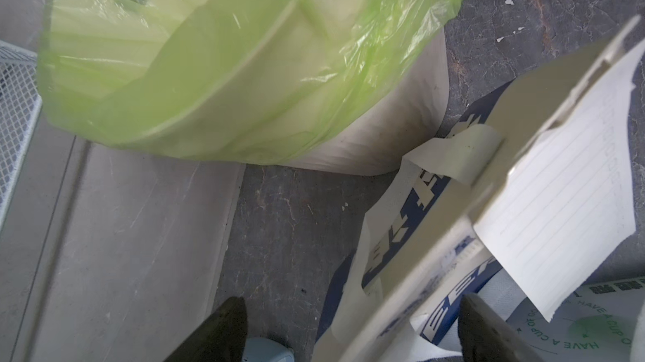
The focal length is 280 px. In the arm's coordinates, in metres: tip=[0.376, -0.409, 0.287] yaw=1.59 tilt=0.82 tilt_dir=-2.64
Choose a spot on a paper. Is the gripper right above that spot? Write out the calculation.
Paper: pixel (559, 217)
Where the gripper would land: (452, 252)
Gap right in the image ≈ 0.071 m
Gap up in the image ≈ 0.030 m
Image right, in the arm's axes = (cos(yaw), sin(yaw)) = (cos(1.59), sin(1.59)) = (-0.019, 1.000)
Image up, in the arm's axes = (-sin(yaw), cos(yaw)) = (-1.000, -0.019)
Move = gap right × image right + gap up × image up = 0.071 × (-0.019, 1.000) + 0.030 × (-1.000, -0.019) = (-0.031, 0.070) m
Target = tip + move = (0.376, -0.409) + (-0.031, 0.070) = (0.345, -0.339) m
Length of the move = √((-0.031)² + 0.070²) = 0.077 m
Lined up (within 0.02 m)? 0.077 ≥ 0.02, so no
